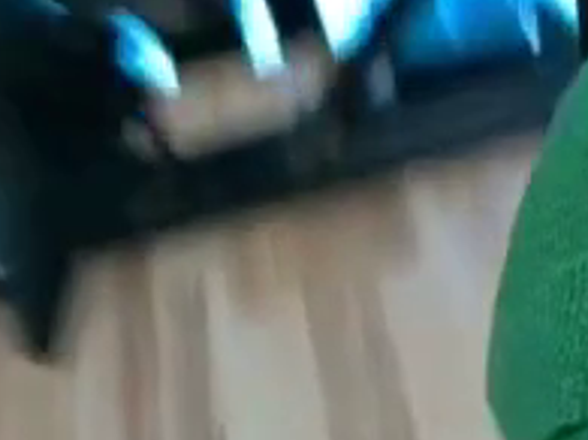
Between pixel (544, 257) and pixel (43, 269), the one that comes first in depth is pixel (544, 257).
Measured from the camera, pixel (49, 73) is 28 cm away.
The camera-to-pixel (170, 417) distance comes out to 56 cm.
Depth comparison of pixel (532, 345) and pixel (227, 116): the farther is pixel (227, 116).
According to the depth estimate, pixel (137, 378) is 59 cm from the camera.
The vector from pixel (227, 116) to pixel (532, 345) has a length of 65 cm.
